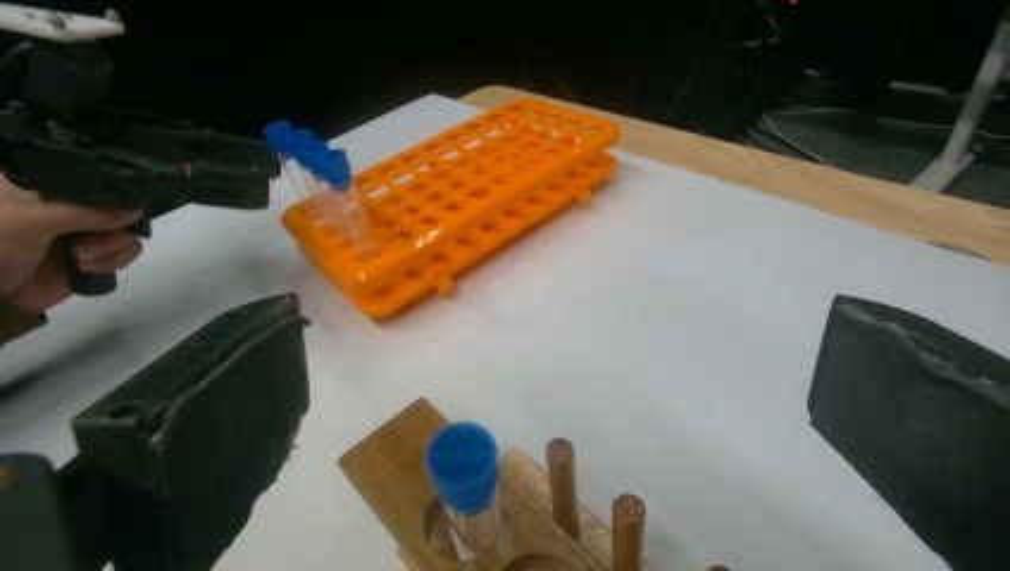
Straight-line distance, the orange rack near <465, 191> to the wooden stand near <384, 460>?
The distance is about 23 cm.

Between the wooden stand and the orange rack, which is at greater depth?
I'd go with the orange rack.

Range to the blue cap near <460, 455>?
12 cm from the camera.

